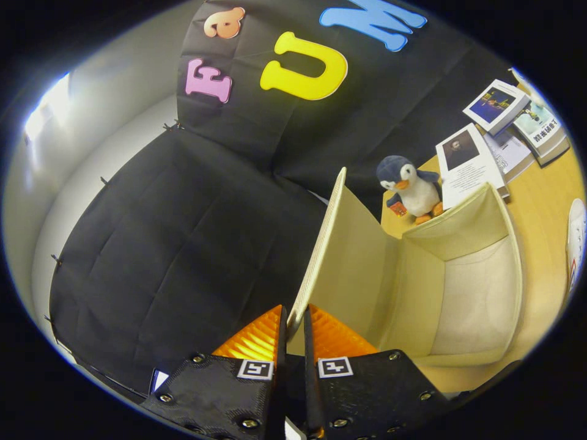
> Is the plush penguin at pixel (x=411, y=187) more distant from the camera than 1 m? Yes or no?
no
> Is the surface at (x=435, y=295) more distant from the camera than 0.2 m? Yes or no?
yes
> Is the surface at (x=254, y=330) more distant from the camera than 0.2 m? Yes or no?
no
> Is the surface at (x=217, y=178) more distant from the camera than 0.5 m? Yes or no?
yes
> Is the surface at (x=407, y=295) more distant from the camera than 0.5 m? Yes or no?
no
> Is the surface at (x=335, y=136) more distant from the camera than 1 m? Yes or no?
no
